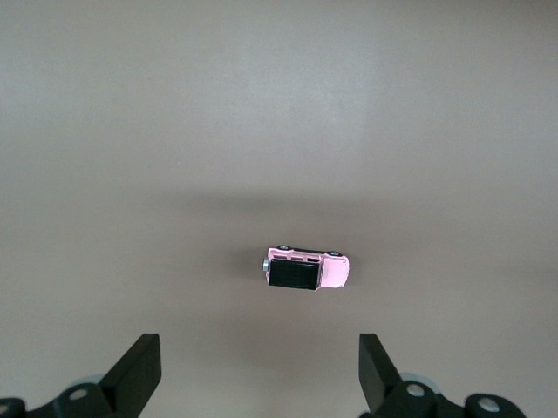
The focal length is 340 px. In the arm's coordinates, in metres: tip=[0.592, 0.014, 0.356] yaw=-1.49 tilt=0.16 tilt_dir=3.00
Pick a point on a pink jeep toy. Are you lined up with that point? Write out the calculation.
Pink jeep toy: at (289, 267)
Going straight down, the gripper lands at: (283, 197)
Gap right in the picture ≈ 0.010 m
Gap up in the picture ≈ -0.093 m
Picture right, in the arm's axes = (cos(yaw), sin(yaw)) = (cos(-1.49), sin(-1.49)) = (0.081, -0.997)
Picture up, in the arm's axes = (-sin(yaw), cos(yaw)) = (0.997, 0.081)
Move = gap right × picture right + gap up × picture up = 0.010 × (0.081, -0.997) + (-0.093) × (0.997, 0.081) = (-0.092, -0.018) m
Goal = tip + move = (0.592, 0.014) + (-0.092, -0.018) = (0.500, -0.004) m
Length of the move = √((-0.092)² + (-0.018)²) = 0.094 m
Lined up (within 0.02 m)? 0.094 ≥ 0.02, so no
